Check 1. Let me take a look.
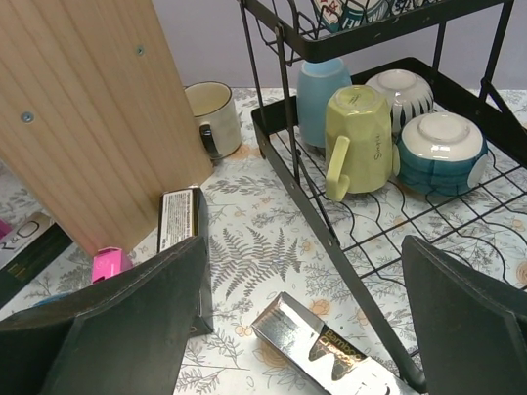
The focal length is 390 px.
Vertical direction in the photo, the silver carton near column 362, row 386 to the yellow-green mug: up.
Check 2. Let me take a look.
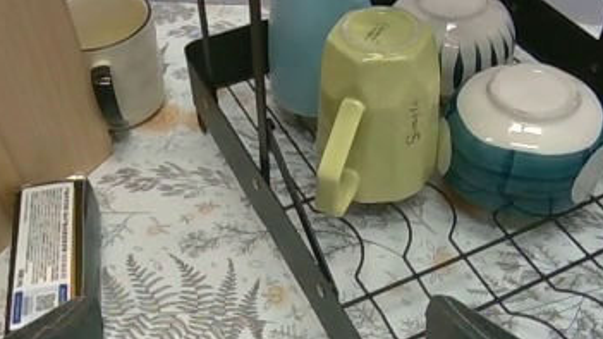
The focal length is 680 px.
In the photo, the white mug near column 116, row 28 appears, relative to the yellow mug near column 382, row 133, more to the left.
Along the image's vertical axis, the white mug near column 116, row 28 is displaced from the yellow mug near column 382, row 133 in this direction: up.
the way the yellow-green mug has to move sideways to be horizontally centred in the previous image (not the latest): left.
